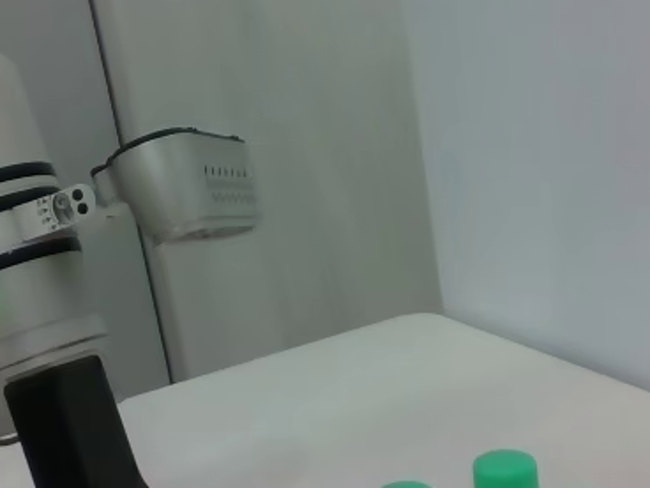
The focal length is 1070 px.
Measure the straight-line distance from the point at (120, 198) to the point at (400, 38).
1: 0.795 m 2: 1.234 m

1

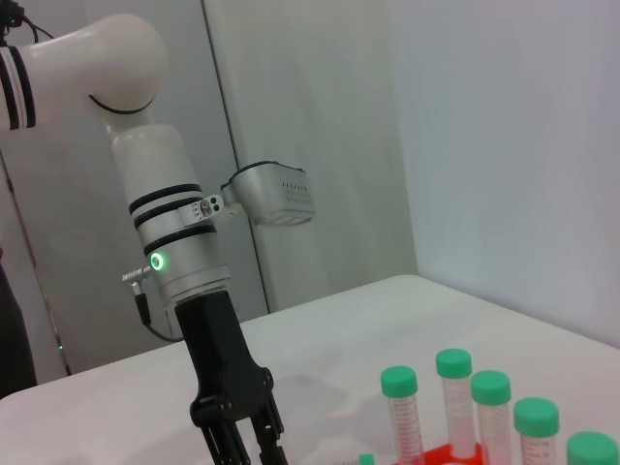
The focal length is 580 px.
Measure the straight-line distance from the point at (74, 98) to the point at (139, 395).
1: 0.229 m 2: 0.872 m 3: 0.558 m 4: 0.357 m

4

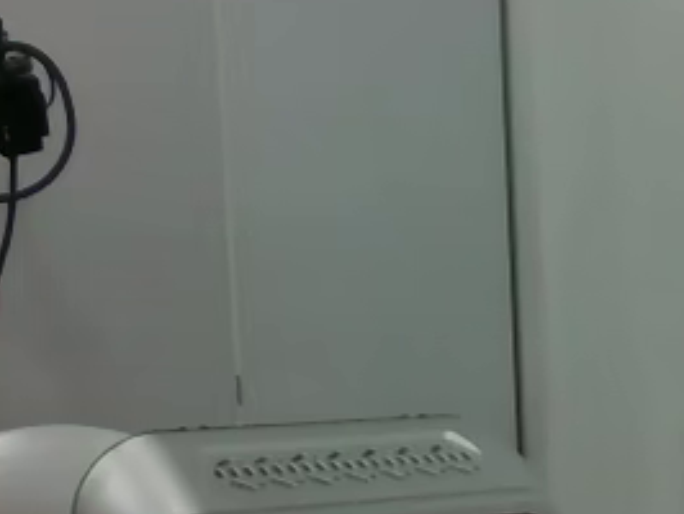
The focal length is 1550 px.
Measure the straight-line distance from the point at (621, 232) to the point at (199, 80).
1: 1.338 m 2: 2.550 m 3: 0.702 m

3

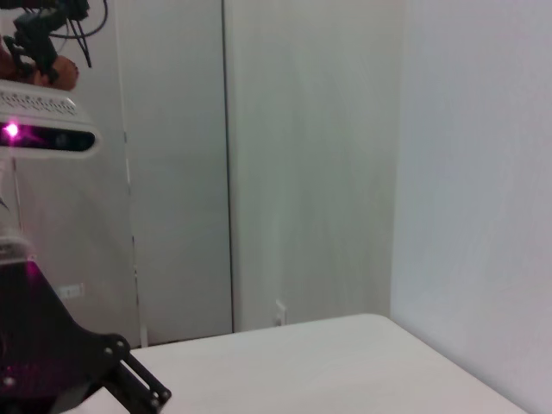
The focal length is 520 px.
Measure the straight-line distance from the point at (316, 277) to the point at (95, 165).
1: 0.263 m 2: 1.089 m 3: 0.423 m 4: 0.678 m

2

